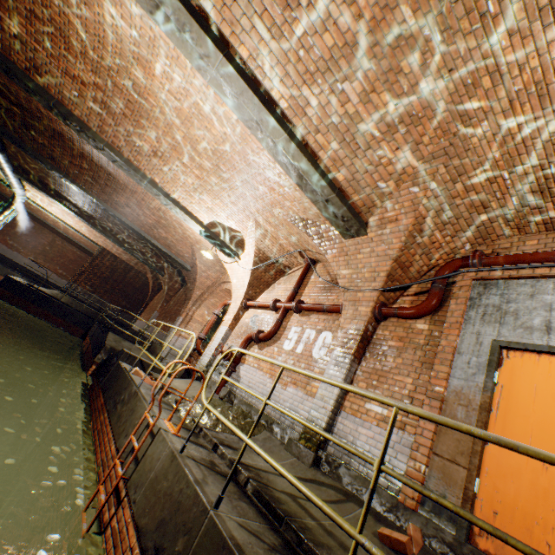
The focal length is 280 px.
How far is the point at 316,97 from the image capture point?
378 cm

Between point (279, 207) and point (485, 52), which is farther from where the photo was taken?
point (279, 207)

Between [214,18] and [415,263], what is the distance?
183 inches

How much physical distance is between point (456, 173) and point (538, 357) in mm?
2524

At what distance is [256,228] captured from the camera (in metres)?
7.80

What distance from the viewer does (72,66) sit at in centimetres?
578

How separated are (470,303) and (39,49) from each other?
31.0 feet

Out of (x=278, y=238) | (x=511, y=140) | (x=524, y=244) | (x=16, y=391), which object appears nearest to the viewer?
(x=511, y=140)

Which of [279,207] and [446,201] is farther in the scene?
[279,207]

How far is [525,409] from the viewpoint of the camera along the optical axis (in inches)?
119

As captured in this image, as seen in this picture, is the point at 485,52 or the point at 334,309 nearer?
the point at 485,52

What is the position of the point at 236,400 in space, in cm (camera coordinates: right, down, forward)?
(-97, 289, 655)

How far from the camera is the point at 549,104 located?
9.50ft

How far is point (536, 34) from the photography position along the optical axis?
8.34 feet

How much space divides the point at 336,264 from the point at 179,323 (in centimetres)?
936

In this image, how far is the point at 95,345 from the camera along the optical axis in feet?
38.4

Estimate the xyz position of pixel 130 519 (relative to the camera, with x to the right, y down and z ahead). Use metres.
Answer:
(-1.61, 2.64, 3.04)

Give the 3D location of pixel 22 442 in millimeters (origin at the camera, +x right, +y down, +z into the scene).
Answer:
(-9052, 5855, 9836)

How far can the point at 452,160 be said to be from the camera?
3.77m

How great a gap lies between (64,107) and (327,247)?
7.13 metres

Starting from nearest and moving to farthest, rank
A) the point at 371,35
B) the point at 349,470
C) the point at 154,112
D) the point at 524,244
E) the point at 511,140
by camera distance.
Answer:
the point at 371,35
the point at 511,140
the point at 349,470
the point at 524,244
the point at 154,112

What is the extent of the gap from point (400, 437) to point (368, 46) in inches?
192

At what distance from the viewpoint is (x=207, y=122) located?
529 cm
